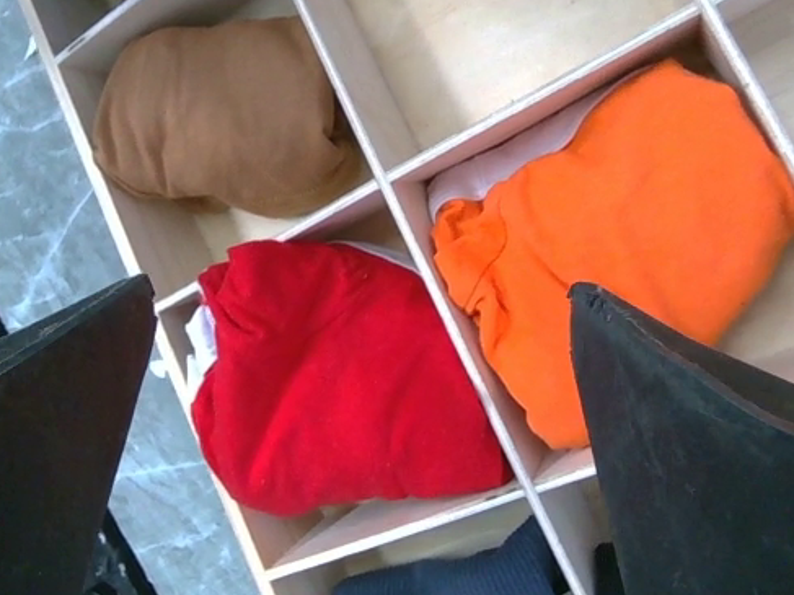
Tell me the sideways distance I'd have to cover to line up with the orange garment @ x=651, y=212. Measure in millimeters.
84 millimeters right or so.
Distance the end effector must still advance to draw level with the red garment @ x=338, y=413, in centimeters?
The red garment @ x=338, y=413: 1.8 centimeters.
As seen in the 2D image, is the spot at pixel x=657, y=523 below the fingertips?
Yes.
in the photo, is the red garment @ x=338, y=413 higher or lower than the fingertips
In the photo, the red garment @ x=338, y=413 appears lower than the fingertips.
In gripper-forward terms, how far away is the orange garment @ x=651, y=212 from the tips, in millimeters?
About 51 millimeters along the axis.
